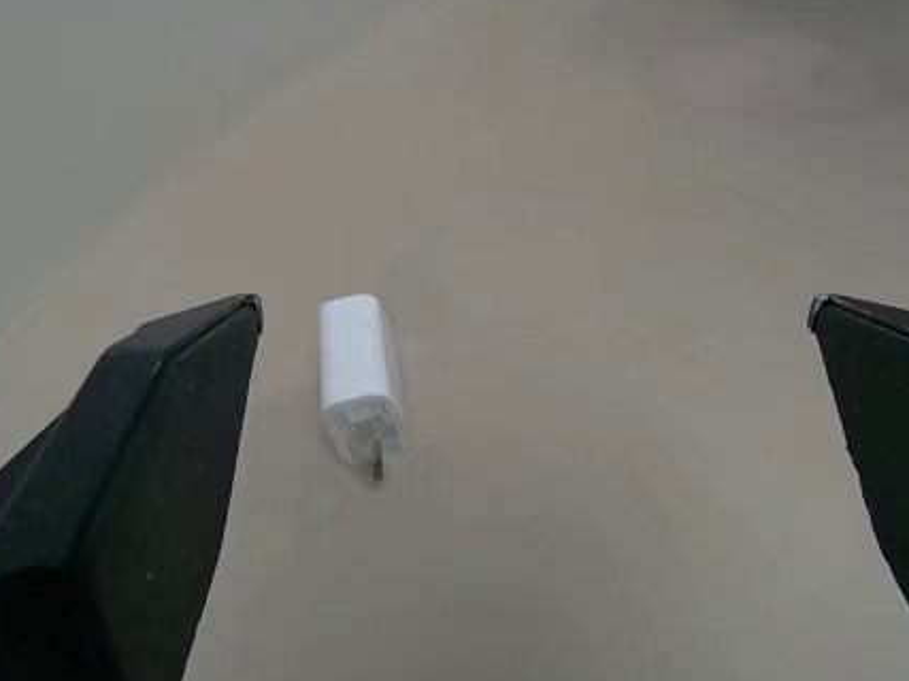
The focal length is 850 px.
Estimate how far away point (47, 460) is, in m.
0.06
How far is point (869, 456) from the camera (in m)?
0.09
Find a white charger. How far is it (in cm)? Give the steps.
Pixel: (360, 377)
Edge pixels: (348, 296), (370, 467)
Apparent size = sqrt((370 - 348)**2 + (467 - 296)**2) = 172 px
Real size ~ 5.9 cm
Distance from the camera = focal length * real size / apparent size = 850 * 5.9 / 172 = 29.2 cm
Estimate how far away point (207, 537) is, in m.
0.08
